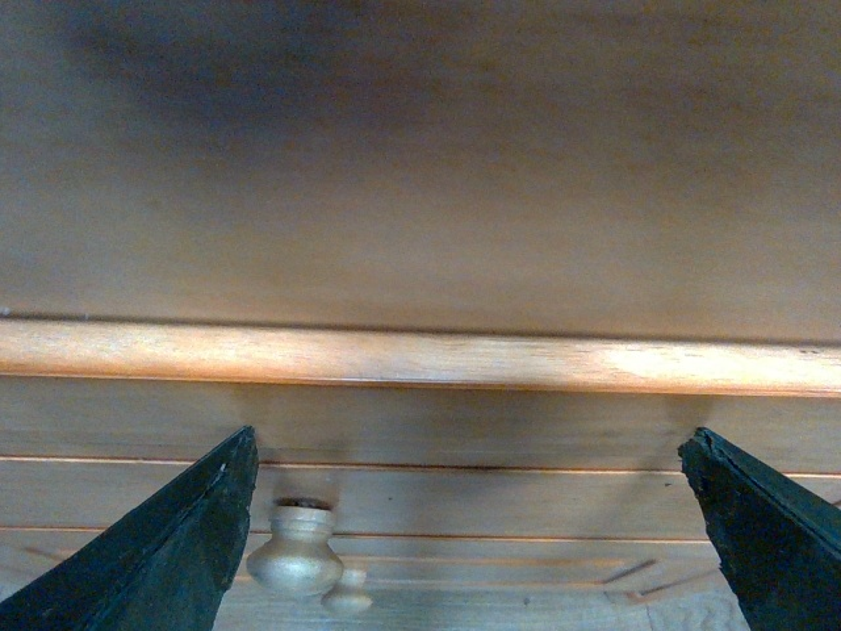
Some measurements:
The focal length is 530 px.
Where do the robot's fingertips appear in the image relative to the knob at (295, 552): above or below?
above
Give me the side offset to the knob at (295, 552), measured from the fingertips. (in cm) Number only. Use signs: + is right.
-3.7
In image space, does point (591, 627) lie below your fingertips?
yes
